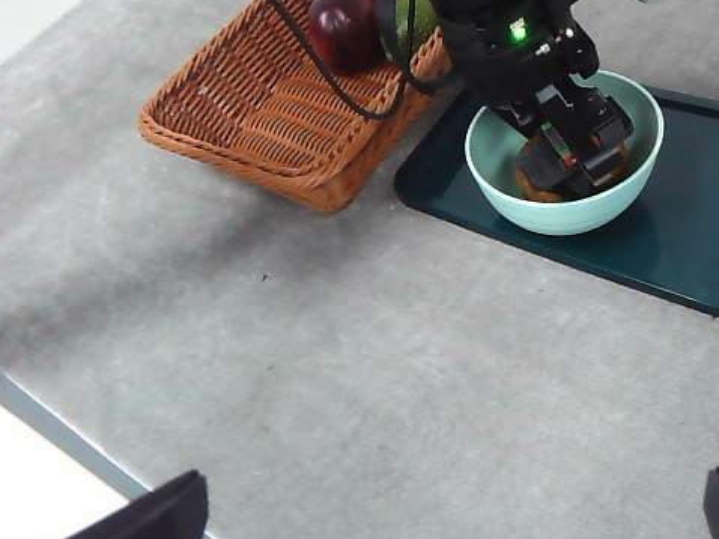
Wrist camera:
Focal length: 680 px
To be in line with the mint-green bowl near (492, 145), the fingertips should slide 24 millimetres right.
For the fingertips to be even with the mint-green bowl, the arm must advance 350 millimetres.
